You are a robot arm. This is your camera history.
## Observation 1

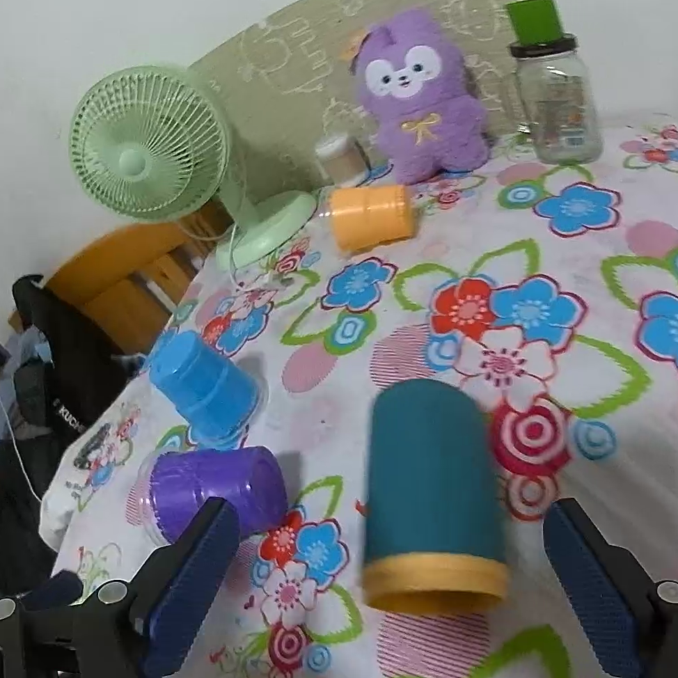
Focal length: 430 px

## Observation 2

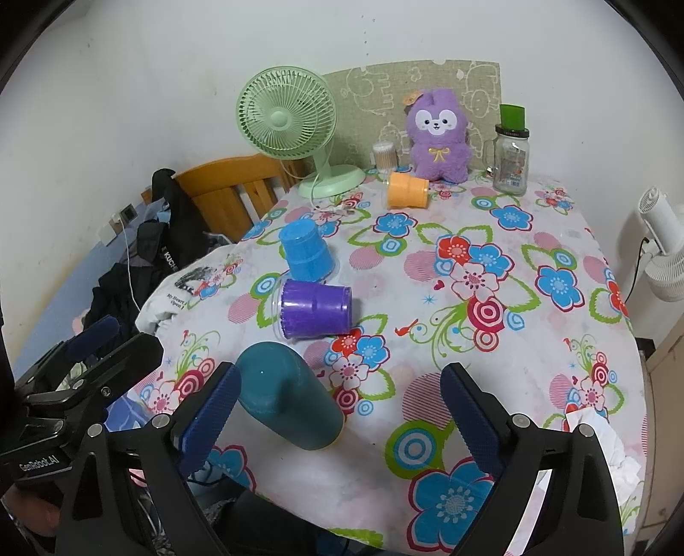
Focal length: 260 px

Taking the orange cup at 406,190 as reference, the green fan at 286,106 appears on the left side in the photo.
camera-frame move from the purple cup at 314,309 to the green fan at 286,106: 8 cm left, 37 cm up and 13 cm forward
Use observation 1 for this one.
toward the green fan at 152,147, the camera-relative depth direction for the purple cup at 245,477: farther
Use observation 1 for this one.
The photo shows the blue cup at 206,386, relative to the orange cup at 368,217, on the left.
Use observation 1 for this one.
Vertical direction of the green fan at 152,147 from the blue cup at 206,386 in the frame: up
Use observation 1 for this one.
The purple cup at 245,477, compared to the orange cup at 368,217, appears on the left side in the image.
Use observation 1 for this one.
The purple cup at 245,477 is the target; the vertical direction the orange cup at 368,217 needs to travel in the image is down.
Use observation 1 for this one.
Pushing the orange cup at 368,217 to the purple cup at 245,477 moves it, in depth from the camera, closer
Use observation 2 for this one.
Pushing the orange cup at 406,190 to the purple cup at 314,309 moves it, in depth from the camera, closer
